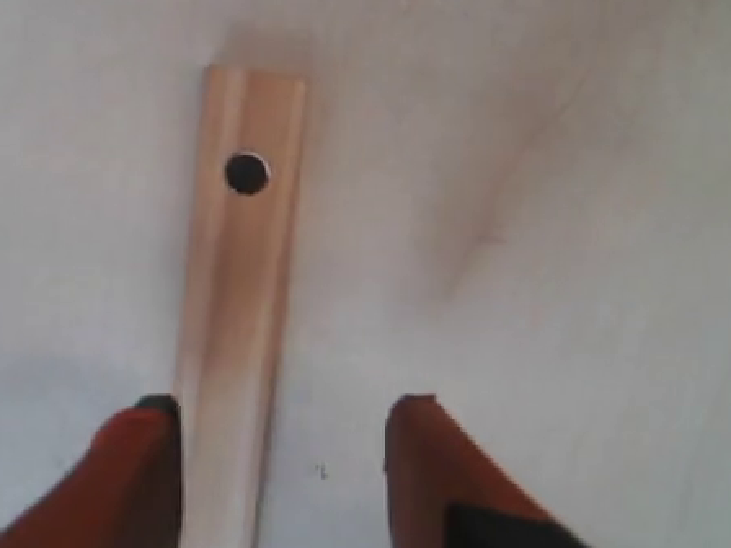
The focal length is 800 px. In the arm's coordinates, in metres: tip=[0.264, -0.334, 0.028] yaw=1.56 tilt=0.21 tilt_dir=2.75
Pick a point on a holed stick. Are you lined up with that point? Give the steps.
Holed stick: at (243, 278)
Going straight down, the gripper lands at: (276, 379)
Offset right in the image: about -0.006 m
Offset up in the image: about 0.021 m
Image right, in the arm's axes = (cos(yaw), sin(yaw)) = (cos(1.56), sin(1.56)) = (0.011, 1.000)
Image up, in the arm's axes = (-sin(yaw), cos(yaw)) = (-1.000, 0.011)
Move = offset right * image right + offset up * image up = -0.006 * (0.011, 1.000) + 0.021 * (-1.000, 0.011) = (-0.021, -0.006) m
Target = tip + move = (0.264, -0.334) + (-0.021, -0.006) = (0.243, -0.340) m
Length of the move = sqrt((-0.021)^2 + (-0.006)^2) = 0.022 m
Lined up (within 0.02 m)? 0.022 >= 0.02, so no
